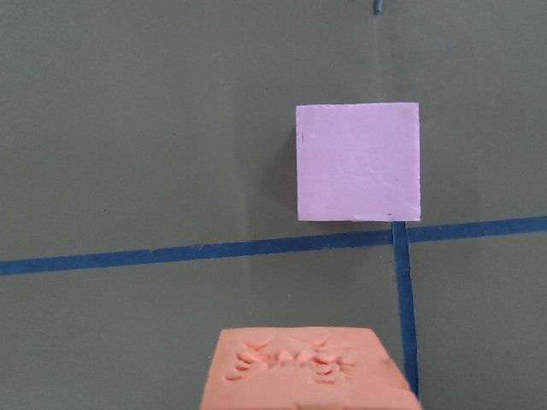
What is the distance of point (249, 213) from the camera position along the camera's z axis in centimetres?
26.6

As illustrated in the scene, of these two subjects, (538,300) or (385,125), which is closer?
(385,125)

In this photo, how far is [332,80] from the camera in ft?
0.854

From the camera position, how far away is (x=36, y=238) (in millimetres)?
275

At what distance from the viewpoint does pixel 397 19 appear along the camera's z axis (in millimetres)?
257

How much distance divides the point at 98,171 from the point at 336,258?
0.562ft

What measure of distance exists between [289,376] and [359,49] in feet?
0.695

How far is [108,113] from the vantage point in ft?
0.883

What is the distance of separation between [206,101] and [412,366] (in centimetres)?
22.3

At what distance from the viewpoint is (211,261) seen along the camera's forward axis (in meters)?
0.268

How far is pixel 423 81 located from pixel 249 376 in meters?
0.215

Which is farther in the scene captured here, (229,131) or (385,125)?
(229,131)

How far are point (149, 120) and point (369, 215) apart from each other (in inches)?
6.34

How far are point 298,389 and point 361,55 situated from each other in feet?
0.701

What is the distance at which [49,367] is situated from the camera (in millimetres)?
277

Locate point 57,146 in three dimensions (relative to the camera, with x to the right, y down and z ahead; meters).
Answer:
(-0.148, -0.041, 0.272)

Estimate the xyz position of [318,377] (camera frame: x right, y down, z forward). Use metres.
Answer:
(0.014, 0.054, 0.125)

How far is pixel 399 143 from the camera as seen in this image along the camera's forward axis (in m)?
0.201

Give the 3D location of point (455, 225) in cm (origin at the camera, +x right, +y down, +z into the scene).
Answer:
(11.8, 1.3, 25.8)

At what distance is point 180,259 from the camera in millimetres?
269
